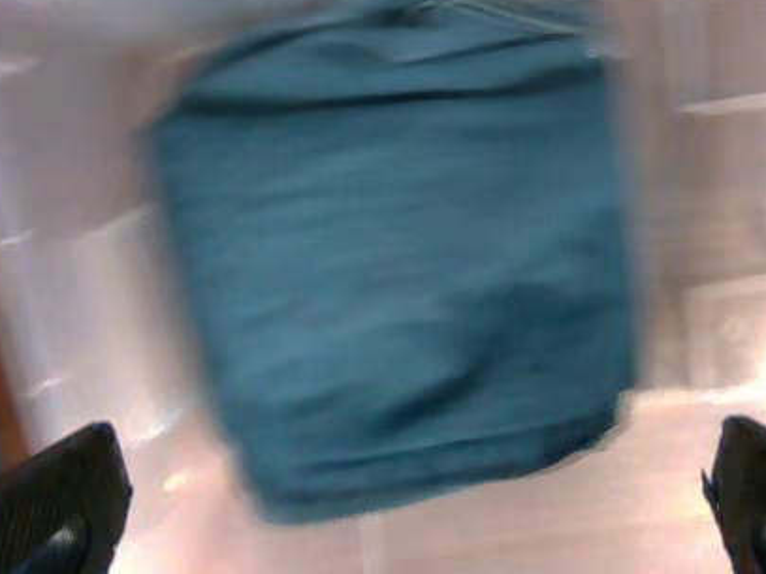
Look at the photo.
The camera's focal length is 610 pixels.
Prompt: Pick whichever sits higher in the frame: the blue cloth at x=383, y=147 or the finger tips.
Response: The blue cloth at x=383, y=147 is higher in the frame.

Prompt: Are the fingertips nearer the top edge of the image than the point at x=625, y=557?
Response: Yes.

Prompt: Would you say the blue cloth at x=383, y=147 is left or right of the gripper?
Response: The blue cloth at x=383, y=147? left.

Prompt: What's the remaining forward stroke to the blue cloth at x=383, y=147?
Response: 0.171 metres or so.

